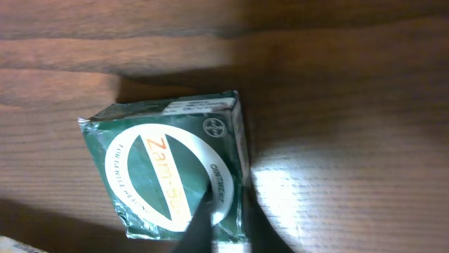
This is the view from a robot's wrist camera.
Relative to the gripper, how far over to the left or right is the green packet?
Left 20 millimetres

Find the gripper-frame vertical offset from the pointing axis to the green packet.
Up 30 millimetres

